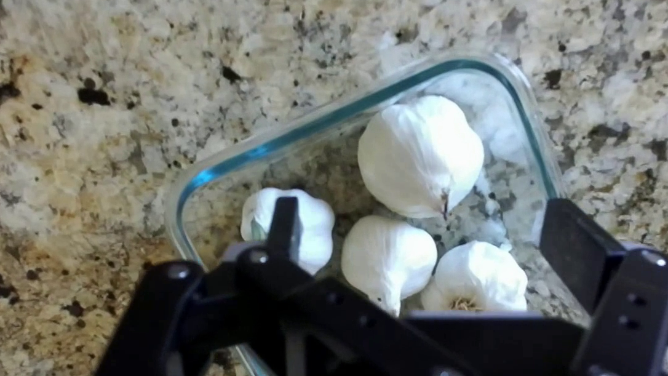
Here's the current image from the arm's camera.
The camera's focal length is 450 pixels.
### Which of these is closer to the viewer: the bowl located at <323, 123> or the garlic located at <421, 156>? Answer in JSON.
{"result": "garlic"}

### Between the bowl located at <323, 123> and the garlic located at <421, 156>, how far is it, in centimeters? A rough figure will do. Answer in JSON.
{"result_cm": 6}

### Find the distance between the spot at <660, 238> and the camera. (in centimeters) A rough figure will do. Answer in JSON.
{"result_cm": 25}

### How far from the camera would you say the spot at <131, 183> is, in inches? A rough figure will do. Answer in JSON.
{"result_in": 10}

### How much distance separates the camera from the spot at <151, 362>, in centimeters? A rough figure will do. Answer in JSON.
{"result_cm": 8}

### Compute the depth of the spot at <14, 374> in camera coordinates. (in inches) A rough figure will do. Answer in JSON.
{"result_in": 12}

